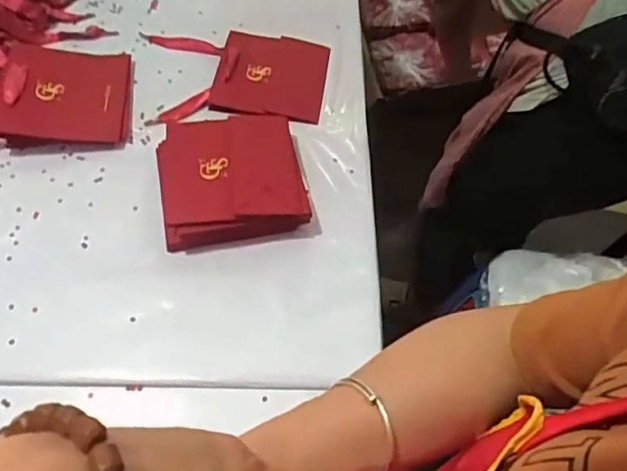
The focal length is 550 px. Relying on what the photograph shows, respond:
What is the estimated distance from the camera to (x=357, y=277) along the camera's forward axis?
57.5cm

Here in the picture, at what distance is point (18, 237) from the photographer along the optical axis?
58.5cm

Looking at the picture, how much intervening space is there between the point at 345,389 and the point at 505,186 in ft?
2.509

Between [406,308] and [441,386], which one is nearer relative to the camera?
[441,386]

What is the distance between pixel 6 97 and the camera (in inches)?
25.10

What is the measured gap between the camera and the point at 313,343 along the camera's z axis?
1.779 ft

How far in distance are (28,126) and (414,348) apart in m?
0.521

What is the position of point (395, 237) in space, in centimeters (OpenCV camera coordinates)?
(24.4, 0.5, 165.6)

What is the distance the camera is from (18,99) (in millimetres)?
639

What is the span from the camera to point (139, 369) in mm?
526

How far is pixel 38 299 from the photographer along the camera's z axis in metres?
0.553

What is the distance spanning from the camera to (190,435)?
0.568 ft

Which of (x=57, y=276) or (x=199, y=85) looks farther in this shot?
(x=199, y=85)

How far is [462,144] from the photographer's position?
0.918 metres

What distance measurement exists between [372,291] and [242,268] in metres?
0.136

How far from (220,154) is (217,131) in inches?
1.25

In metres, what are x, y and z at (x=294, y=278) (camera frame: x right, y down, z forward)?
(-0.020, 0.044, 0.576)

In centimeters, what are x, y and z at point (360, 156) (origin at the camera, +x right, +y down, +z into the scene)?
(5.6, -9.5, 66.9)

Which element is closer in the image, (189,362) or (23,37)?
(189,362)

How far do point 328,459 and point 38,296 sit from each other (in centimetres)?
40.2

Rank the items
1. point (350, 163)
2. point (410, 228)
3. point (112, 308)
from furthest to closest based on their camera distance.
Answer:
point (410, 228) → point (350, 163) → point (112, 308)

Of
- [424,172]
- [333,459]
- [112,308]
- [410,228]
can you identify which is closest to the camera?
[333,459]

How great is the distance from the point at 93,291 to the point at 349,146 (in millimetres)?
336
